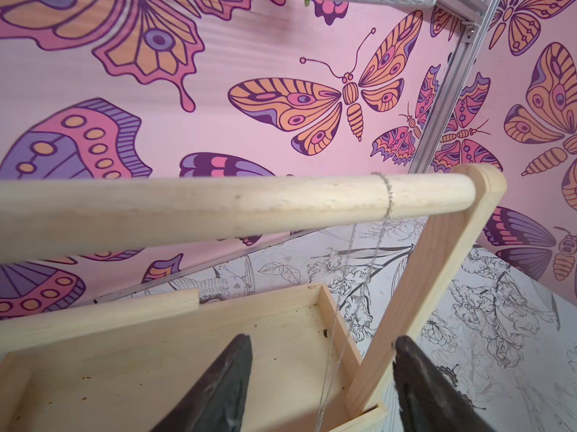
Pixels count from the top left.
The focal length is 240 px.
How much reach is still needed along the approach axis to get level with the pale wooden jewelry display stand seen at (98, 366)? Approx. 0.083m
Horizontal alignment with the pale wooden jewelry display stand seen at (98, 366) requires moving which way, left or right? Left
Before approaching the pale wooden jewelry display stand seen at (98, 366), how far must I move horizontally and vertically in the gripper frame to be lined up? 0.217m to the left and 0.143m down
